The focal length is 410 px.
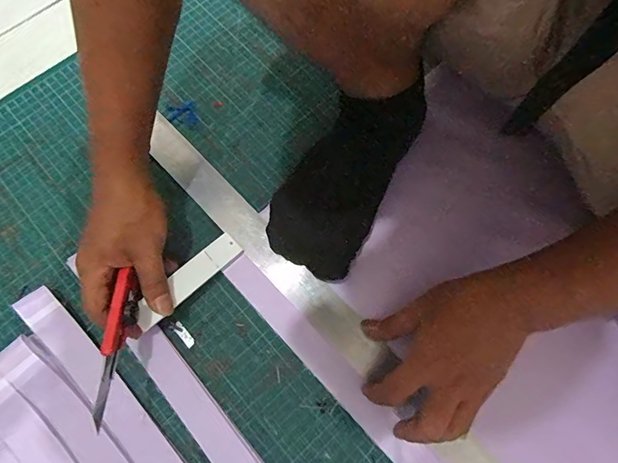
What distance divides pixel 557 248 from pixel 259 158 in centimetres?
28.3

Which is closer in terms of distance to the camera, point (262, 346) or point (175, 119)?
point (262, 346)

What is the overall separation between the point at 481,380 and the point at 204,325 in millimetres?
243

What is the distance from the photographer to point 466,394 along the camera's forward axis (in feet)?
1.05

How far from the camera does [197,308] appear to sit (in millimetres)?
392

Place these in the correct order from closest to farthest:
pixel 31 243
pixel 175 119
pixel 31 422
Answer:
pixel 31 422 < pixel 31 243 < pixel 175 119

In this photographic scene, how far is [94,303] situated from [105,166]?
11.2 centimetres

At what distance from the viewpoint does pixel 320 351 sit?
39.1 cm

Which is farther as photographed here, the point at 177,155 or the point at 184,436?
the point at 177,155

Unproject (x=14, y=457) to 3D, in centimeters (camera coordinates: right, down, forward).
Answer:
(-24.4, 18.7, 32.7)

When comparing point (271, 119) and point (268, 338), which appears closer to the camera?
point (268, 338)

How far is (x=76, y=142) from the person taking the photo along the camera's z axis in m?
0.43

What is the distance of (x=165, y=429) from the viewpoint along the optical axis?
0.36m

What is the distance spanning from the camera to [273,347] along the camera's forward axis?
39.0 centimetres

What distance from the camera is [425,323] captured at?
0.34 metres

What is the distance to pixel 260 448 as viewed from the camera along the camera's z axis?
0.36 metres

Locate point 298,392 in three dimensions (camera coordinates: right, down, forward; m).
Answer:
(-0.010, 0.149, 0.380)

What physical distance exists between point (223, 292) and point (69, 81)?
0.30 meters

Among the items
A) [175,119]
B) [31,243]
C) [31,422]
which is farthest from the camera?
[175,119]

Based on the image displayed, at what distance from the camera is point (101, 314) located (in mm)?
331

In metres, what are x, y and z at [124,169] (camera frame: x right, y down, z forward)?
(-0.147, -0.049, 0.319)

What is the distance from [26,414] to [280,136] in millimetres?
351

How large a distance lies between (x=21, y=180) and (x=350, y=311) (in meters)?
0.37
